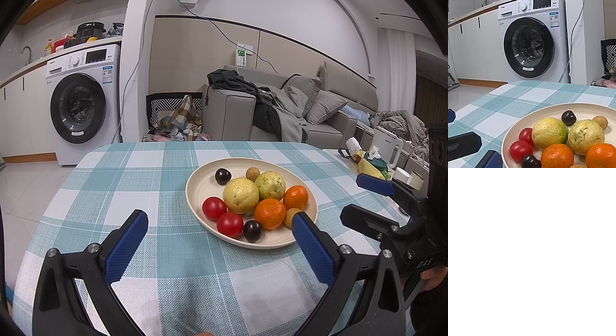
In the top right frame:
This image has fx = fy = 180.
distance camera the spot at pixel x=475, y=33
(A) 4.1 feet
(B) 6.2 feet
Answer: B
distance camera the spot at pixel x=517, y=160
(A) 1.3 feet
(B) 0.2 feet
(C) 0.4 feet
(D) 0.7 feet
Answer: D
distance camera the spot at pixel x=581, y=34
(A) 3.8 feet
(B) 7.9 feet
Answer: A
distance camera the spot at pixel x=529, y=63
(A) 2.2 feet
(B) 4.7 feet
Answer: B
distance camera the spot at pixel x=511, y=62
(A) 4.9 feet
(B) 2.8 feet
(C) 8.7 feet
Answer: A
distance camera the spot at pixel x=509, y=80
(A) 9.3 feet
(B) 24.0 feet
(C) 14.9 feet
(D) 5.8 feet
Answer: D
